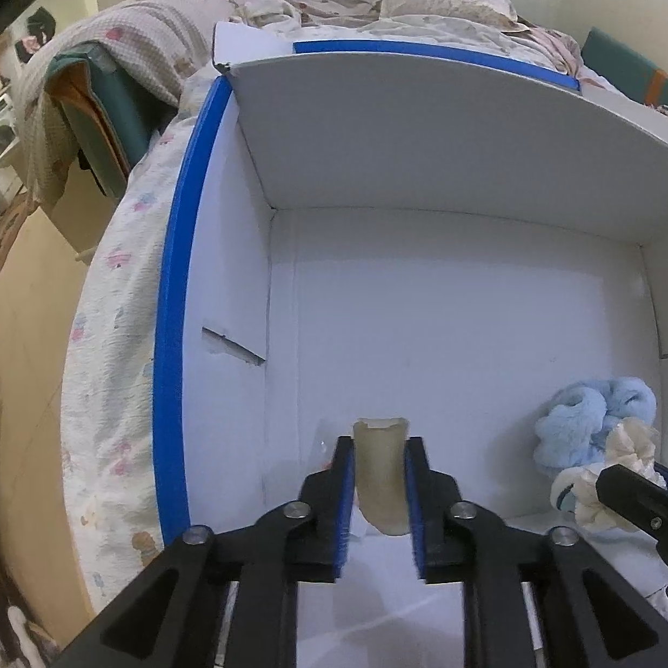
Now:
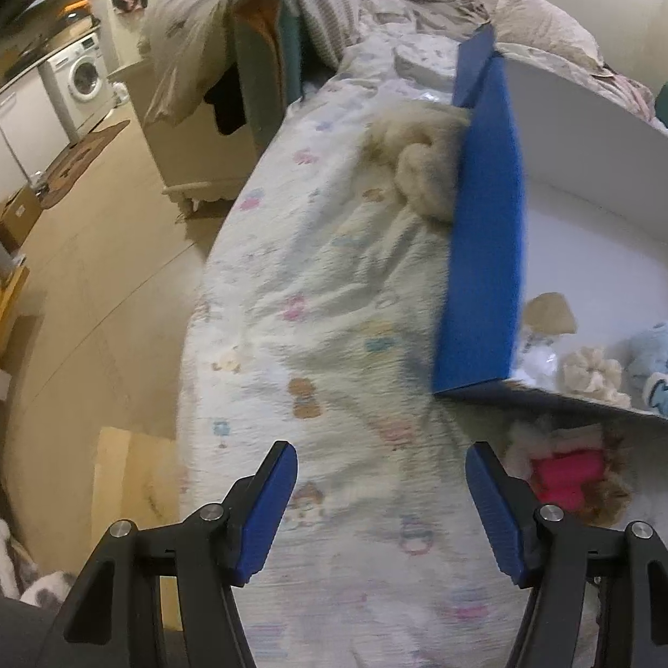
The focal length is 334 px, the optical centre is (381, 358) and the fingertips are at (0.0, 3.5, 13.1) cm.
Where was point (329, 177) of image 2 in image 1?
[135, 283]
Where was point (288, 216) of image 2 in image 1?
[102, 348]
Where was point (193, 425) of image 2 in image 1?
[82, 576]
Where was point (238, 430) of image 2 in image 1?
[108, 584]
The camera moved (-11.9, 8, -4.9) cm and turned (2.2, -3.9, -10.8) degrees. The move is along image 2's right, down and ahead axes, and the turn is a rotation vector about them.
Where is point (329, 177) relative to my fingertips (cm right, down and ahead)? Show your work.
In image 1: (135, 283)
Lens distortion: too large to triangulate
Depth: about 27.1 cm
Right of the camera: about -4.7 cm
Down from the camera: about -16.6 cm
From the fingertips = (right, down, depth) - fingertips = (-4.7, -16.6, 27.1) - (0.0, 3.5, 13.1) = (-4.7, -20.1, 14.0) cm
Between the fingers? no
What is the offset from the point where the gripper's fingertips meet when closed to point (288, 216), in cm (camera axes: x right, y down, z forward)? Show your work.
In image 1: (102, 348)
Lens distortion: too large to triangulate
Depth: about 25.5 cm
Right of the camera: about -7.8 cm
Down from the camera: about -12.0 cm
From the fingertips = (right, down, depth) - fingertips = (-7.8, -12.0, 25.5) - (0.0, 3.5, 13.1) = (-7.8, -15.5, 12.4) cm
Between the fingers? no
